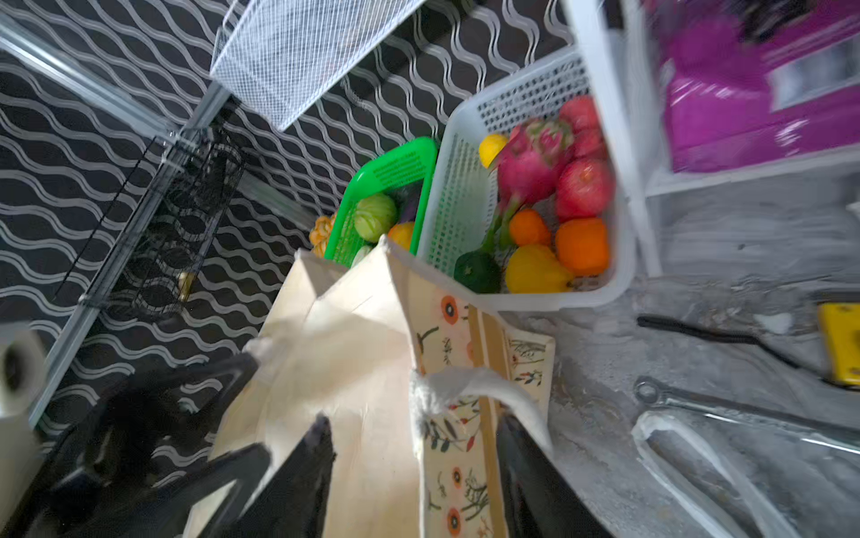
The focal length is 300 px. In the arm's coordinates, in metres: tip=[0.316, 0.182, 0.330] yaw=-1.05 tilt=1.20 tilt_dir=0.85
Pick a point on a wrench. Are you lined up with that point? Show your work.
Wrench: pixel (698, 401)
Where the gripper would land if lowered straight down: (614, 466)
Gap right in the picture ≈ 0.086 m
Gap up in the picture ≈ 0.045 m
Picture right, in the arm's axes = (cos(yaw), sin(yaw)) = (cos(-1.05), sin(-1.05)) = (0.498, -0.867)
Picture up, in the arm's axes = (-sin(yaw), cos(yaw)) = (0.867, 0.498)
Move = gap right · picture right + gap up · picture up = 0.086 · (0.498, -0.867) + 0.045 · (0.867, 0.498) = (0.082, -0.052) m
New position = tip + move = (0.316, 0.182) + (0.082, -0.052) = (0.398, 0.130) m
Distance to move = √(0.082² + (-0.052)²) = 0.097 m
Lined up (within 0.02 m)? 0.097 ≥ 0.02, so no
